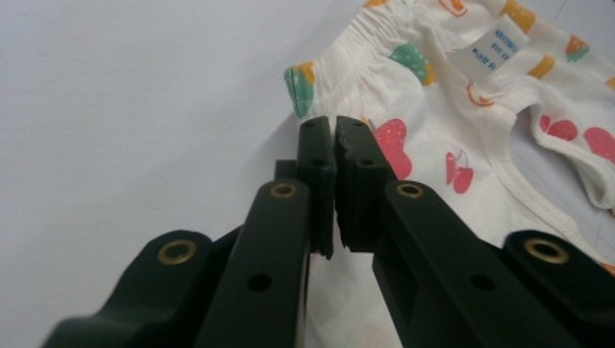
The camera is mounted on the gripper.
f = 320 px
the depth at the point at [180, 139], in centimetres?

~12.5 centimetres

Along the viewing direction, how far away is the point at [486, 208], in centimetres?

~16.3 centimetres

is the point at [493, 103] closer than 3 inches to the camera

No

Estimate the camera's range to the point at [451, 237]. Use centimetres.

~6.3 centimetres

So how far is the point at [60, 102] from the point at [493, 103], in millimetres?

~203 millimetres

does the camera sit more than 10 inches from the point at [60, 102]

No

